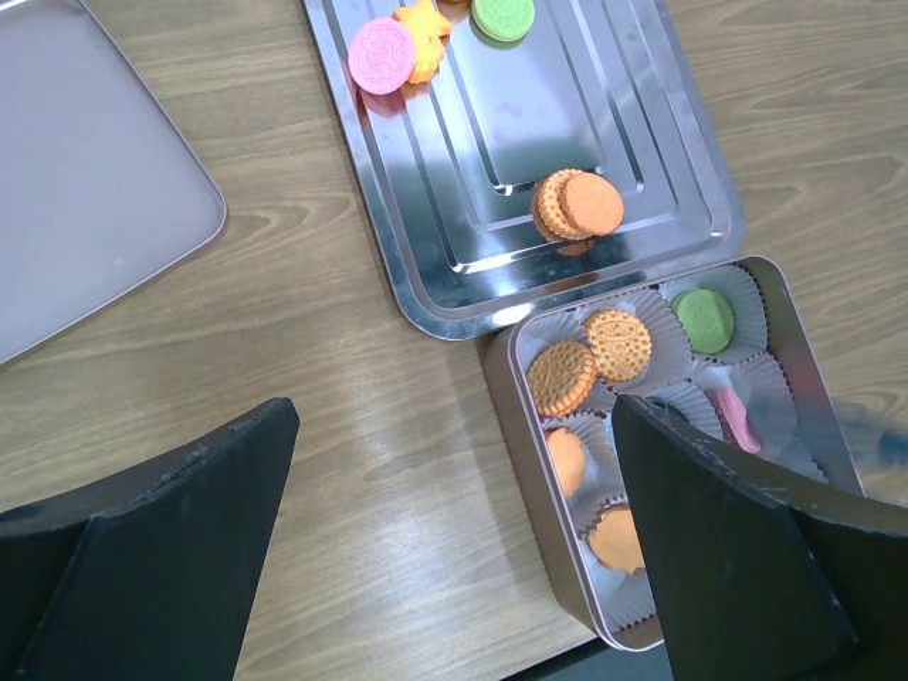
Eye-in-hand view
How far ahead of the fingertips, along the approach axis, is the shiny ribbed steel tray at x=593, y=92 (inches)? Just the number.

12.3

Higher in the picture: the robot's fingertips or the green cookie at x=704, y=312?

The green cookie at x=704, y=312.

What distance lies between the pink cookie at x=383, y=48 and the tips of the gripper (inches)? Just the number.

11.2

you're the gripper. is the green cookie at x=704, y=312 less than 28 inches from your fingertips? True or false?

True.

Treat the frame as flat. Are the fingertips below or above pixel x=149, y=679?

Above.

